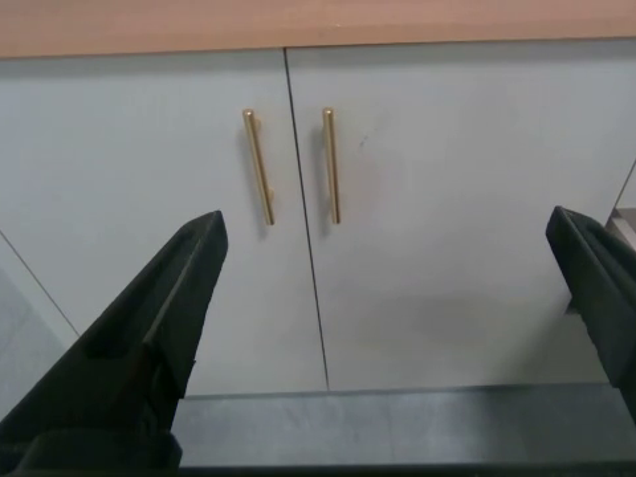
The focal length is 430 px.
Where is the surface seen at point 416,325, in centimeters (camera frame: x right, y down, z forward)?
(15.3, 13.5, 66.0)

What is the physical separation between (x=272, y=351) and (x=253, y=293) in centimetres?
14.3

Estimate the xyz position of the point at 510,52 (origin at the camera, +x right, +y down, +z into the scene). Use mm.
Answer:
(175, -170, 378)

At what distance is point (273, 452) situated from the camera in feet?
2.710

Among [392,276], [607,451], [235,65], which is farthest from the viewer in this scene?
[607,451]

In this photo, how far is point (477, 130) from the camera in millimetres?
433

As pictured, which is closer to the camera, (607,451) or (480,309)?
(480,309)

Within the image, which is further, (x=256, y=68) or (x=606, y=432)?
(x=606, y=432)

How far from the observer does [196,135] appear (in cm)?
44.8

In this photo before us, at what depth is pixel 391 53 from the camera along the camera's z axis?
38.4 cm

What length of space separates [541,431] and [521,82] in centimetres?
71.0

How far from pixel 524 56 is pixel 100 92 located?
395mm

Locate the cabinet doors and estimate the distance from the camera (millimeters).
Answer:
(467, 239), 537 millimeters

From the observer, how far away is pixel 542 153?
448mm

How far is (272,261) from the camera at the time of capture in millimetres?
572

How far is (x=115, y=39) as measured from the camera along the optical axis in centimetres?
38.3

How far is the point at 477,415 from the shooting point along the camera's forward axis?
0.832 meters

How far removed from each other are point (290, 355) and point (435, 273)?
0.286 m
